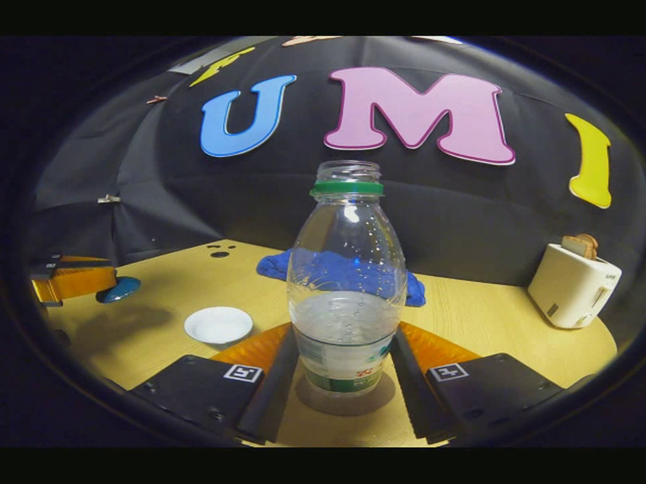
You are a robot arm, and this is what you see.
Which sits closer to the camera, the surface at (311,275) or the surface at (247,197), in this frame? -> surface at (311,275)
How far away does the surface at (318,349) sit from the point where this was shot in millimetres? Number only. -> 107
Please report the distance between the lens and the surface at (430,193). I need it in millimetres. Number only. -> 406
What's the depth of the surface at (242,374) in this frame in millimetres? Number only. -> 72
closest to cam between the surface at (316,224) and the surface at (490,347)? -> surface at (316,224)
